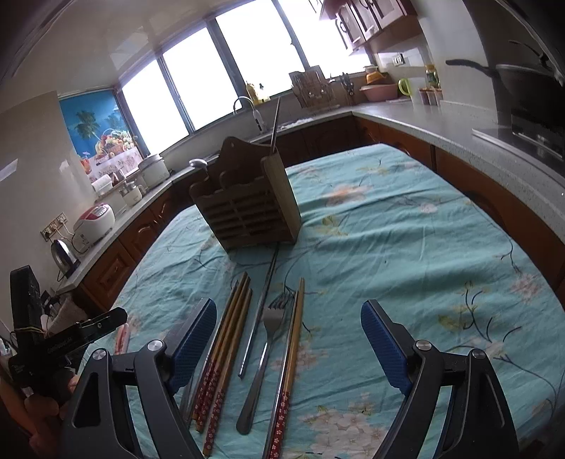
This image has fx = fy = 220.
Operator: Quick one: how much further out is the grey counter at (441,123) than the spoon at (199,164)?
(1) 15.8 cm
(2) 5.1 cm
(3) 9.0 cm
Robot: (3) 9.0 cm
Operator: Compute the depth of the wooden utensil holder at (247,208) in camera coordinates.
(1) 30.4 cm
(2) 8.2 cm
(3) 15.8 cm
(4) 58.4 cm
Robot: (1) 30.4 cm
Operator: Quick one: the point at (263,340) or the point at (215,298), which is farther out from the camera?
(1) the point at (263,340)
(2) the point at (215,298)
Robot: (2) the point at (215,298)
